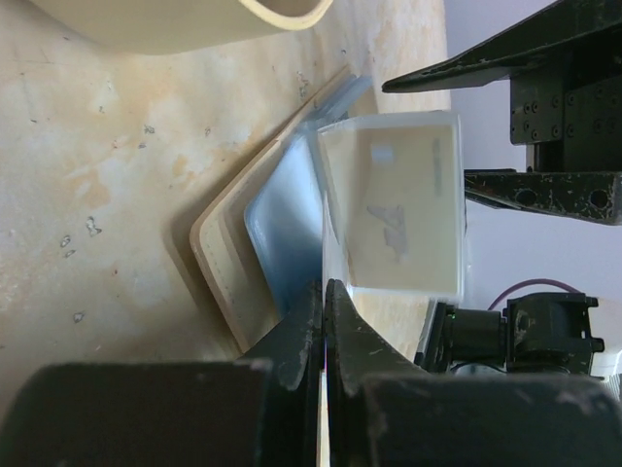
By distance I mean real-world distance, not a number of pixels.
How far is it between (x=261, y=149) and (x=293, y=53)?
49 millimetres

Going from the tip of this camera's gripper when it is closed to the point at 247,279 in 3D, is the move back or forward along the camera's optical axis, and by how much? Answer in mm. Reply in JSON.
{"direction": "back", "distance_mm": 20}

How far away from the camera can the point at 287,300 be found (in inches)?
5.23

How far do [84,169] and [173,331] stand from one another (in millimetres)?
47

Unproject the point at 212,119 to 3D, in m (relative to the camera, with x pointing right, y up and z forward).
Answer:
(-0.029, 0.034, 0.126)

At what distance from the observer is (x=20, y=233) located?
0.256ft

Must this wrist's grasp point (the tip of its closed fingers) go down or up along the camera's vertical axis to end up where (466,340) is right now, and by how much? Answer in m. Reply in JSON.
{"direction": "down", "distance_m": 0.096}

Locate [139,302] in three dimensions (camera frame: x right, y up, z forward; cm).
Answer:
(-4.1, -1.6, 10.2)

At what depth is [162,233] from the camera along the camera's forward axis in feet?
0.36

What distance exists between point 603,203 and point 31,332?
0.19 meters

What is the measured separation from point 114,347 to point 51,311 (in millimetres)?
18

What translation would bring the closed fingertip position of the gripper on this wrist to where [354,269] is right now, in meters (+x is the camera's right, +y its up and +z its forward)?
(0.014, 0.004, 0.034)

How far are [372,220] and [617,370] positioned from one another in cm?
36.1

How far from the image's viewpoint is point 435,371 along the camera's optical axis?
0.42m

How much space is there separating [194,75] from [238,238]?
0.05m

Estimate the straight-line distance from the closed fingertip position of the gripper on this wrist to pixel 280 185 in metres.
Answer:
0.04

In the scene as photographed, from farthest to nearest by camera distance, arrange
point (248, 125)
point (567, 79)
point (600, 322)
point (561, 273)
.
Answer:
point (561, 273), point (600, 322), point (567, 79), point (248, 125)

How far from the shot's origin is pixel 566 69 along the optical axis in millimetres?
200

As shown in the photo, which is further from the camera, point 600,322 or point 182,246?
point 600,322

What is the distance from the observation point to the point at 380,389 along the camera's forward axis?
33 millimetres

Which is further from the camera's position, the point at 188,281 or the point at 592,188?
the point at 592,188

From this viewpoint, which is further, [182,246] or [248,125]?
[248,125]

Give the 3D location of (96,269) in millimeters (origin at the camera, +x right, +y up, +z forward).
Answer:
(-46, -8, 92)

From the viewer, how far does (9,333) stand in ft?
0.25

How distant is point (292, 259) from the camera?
0.14 m

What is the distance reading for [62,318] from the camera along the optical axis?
85 mm

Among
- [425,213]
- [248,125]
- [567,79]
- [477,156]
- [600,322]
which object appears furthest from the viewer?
[477,156]
